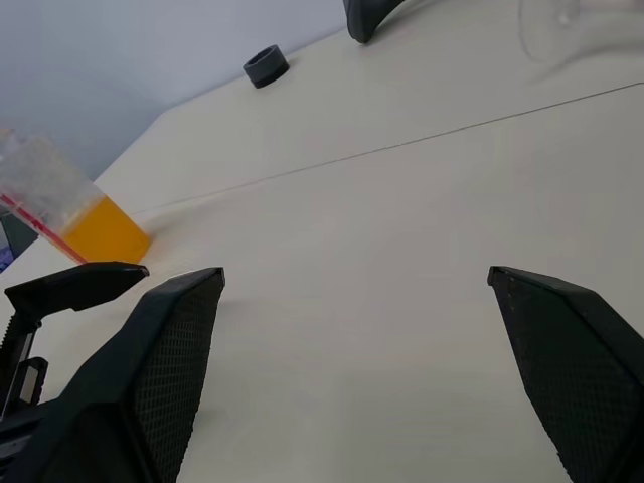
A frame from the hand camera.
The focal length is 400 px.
Looking at this photo, what's the depth of the orange drink at [100, 229] in inches? 13.5 in
The surface at [260, 94] or the surface at [372, 30]: which one is nearer the camera? the surface at [372, 30]
How far away does the surface at [296, 192] sit from the point where this was shot in inches? 12.4 in
What's the range from the camera to the surface at [297, 35] in inches? 23.8 in
How long would a straight line from the orange drink at [100, 229] to the surface at [296, 192] be in inches? 7.1 in
